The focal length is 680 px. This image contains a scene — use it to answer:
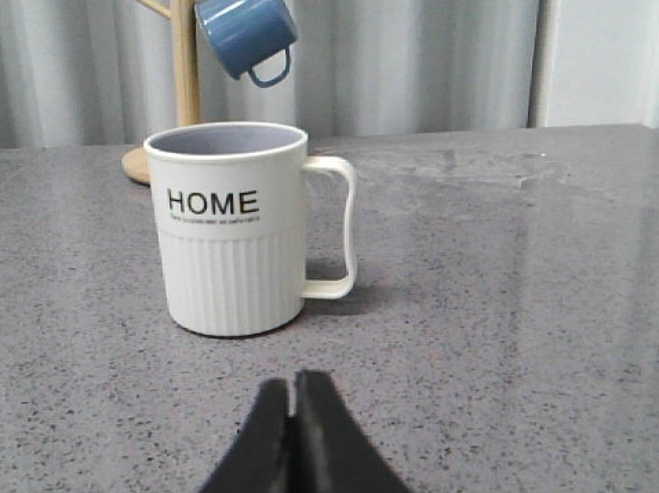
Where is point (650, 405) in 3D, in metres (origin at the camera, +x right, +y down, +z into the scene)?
(0.135, 0.067, 0.298)

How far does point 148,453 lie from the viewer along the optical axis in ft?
0.866

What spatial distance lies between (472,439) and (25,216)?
0.402 metres

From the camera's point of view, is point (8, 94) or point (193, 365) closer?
point (193, 365)

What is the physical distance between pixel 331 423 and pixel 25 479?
0.663 feet

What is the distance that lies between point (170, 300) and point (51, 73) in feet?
1.574

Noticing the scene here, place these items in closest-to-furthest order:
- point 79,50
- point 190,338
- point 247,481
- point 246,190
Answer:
point 247,481 → point 246,190 → point 190,338 → point 79,50

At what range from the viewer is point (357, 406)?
29.4cm

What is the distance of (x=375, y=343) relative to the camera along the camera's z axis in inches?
13.61

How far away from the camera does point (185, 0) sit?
1.923 feet

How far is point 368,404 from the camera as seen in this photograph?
29.6cm

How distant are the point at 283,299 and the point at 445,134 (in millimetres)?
490

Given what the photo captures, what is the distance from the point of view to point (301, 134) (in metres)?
0.353

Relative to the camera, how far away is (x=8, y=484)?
0.813 feet

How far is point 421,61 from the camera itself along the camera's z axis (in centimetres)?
77.3

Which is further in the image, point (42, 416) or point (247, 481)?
point (42, 416)

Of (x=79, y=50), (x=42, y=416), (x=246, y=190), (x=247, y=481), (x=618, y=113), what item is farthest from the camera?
(x=618, y=113)

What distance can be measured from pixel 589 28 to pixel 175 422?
2.201 ft

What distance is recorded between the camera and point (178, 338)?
34.9 cm

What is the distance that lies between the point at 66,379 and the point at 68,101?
1.688 ft

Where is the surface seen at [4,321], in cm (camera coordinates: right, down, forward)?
(-17.8, 4.1, 36.5)

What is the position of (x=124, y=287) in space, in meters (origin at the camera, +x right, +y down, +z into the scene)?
(-0.125, 0.025, 0.407)

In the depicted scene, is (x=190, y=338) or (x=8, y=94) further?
(x=8, y=94)
